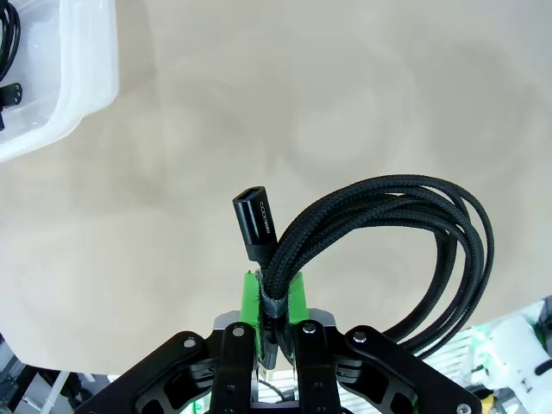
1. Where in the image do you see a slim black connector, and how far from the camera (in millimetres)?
(254,222), 132mm
